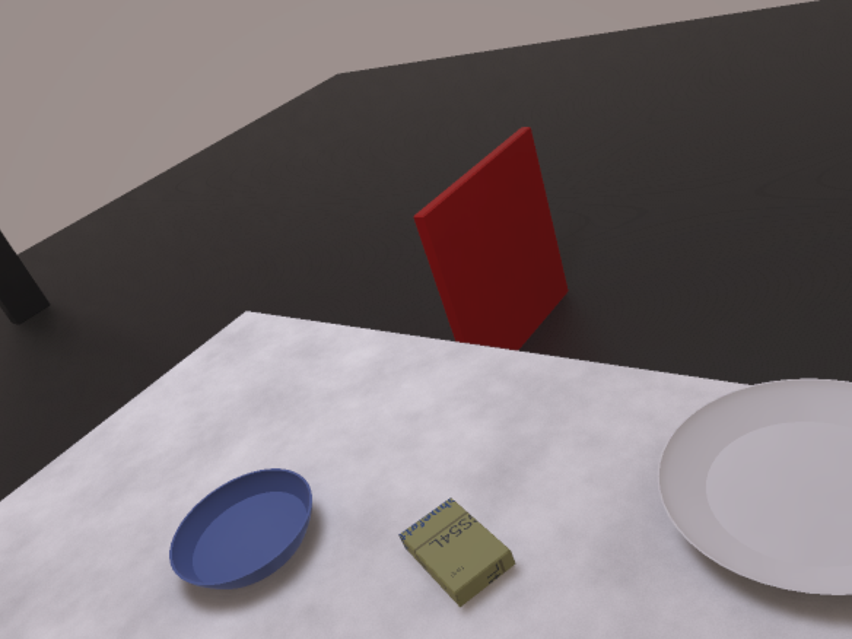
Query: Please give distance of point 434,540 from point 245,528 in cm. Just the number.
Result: 14.4
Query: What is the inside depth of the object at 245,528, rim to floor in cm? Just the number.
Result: 1.4
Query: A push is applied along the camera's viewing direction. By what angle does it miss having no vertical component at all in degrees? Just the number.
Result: 29
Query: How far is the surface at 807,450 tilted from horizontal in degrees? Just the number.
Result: 0
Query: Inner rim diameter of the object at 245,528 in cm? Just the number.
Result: 9.4
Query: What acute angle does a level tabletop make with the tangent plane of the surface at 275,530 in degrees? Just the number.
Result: 0
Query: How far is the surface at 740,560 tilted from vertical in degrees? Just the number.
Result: 63
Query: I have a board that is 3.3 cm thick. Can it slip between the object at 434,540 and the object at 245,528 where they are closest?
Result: yes
